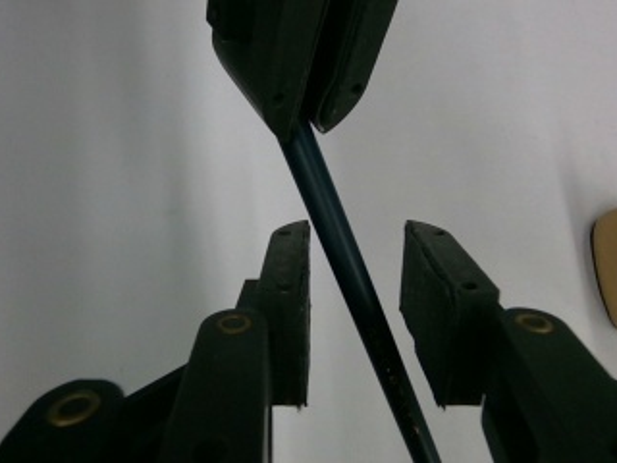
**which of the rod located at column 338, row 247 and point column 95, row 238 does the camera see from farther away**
Point column 95, row 238 is farther.

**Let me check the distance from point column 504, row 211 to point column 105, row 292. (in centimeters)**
Best guess: 19.9 centimetres.

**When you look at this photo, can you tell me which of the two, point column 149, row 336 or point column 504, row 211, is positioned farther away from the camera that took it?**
point column 504, row 211

